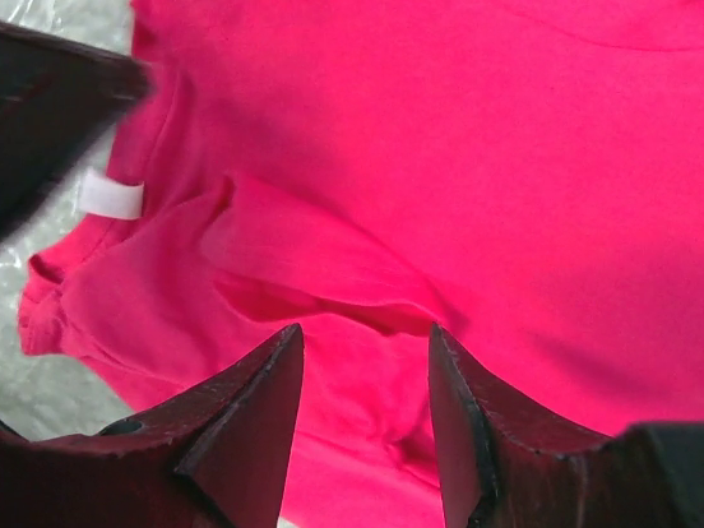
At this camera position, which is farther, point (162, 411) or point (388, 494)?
point (388, 494)

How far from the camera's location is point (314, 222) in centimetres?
23.9

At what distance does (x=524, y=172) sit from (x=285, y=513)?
22.3 centimetres

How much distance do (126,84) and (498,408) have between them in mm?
153

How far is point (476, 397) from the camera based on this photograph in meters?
0.09

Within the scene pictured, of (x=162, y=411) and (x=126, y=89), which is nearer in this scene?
(x=162, y=411)

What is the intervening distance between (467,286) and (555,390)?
0.202ft

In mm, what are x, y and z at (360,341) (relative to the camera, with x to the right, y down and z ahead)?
(4, 37, 243)

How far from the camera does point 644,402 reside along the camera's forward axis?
20.7 cm

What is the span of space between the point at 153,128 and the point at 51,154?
4.69 inches

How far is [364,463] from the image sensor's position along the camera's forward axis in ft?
0.79

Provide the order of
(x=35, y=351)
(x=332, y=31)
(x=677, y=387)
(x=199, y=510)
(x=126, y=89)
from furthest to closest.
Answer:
(x=35, y=351) → (x=332, y=31) → (x=677, y=387) → (x=126, y=89) → (x=199, y=510)

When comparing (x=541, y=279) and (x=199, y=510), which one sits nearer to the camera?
(x=199, y=510)

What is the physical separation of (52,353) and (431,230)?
0.25 metres

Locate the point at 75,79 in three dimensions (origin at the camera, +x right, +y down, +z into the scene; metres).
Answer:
(-0.082, -0.055, 0.155)

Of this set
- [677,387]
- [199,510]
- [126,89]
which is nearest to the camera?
[199,510]

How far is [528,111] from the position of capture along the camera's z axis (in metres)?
0.21

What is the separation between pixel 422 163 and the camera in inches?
8.85

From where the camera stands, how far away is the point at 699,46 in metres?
0.18

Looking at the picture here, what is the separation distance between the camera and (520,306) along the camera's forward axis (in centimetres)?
21.9

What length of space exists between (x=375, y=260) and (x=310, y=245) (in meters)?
0.03

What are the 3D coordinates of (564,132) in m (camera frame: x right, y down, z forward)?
(0.088, -0.055, 0.202)

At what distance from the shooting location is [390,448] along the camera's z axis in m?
0.23
